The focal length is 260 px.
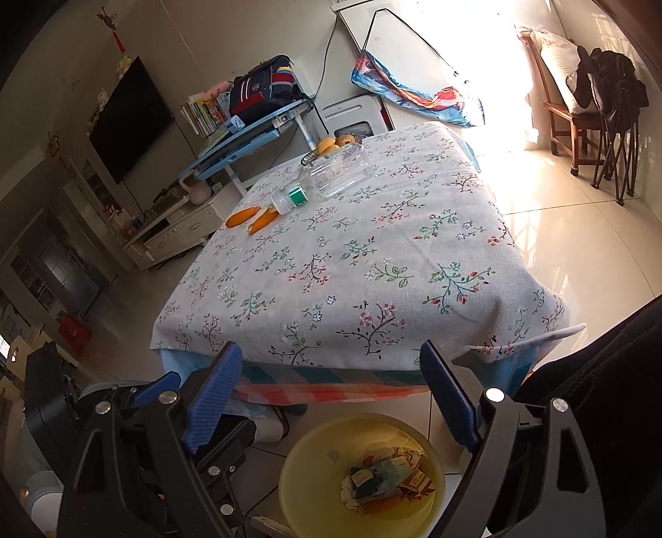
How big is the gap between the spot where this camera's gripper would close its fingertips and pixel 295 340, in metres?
0.101

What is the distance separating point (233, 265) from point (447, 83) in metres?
1.211

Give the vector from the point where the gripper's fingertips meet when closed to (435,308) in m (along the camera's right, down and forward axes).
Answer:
(0.072, -0.015, 0.039)

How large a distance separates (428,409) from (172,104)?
7.273 feet

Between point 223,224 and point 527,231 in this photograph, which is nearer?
point 223,224

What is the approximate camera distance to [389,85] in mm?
891

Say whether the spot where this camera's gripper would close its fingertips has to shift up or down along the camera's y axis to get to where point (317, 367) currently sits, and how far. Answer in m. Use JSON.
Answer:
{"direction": "down", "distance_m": 0.048}

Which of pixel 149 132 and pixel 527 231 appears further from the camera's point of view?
pixel 149 132

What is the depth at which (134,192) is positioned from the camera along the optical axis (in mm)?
1947

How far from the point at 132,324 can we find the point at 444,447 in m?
2.171

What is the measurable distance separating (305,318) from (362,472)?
0.378m

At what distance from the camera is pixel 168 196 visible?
1.538 metres

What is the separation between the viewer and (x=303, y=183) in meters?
0.355

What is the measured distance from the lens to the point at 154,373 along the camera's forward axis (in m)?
1.000

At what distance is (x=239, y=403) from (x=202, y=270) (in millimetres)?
296

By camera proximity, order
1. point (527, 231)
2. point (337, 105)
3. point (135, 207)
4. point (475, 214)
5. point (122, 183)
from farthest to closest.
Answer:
point (135, 207) → point (122, 183) → point (337, 105) → point (527, 231) → point (475, 214)

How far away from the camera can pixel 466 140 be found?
1.034 metres

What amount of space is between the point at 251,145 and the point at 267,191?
706 mm

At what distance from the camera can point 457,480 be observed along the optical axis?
1.087 ft

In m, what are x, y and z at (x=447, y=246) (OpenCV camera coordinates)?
(0.098, -0.026, 0.197)

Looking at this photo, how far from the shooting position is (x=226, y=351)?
9.8cm

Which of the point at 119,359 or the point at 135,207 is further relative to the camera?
the point at 135,207

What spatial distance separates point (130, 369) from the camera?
3.751 ft

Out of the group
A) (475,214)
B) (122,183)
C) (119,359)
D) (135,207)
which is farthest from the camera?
(135,207)

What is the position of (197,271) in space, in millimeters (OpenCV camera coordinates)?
(-236, -12, 407)

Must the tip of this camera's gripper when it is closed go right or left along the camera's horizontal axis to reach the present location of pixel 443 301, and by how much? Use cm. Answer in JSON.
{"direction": "right", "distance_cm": 7.8}

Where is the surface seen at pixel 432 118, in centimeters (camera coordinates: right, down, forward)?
(49.1, -77.4, 99.1)
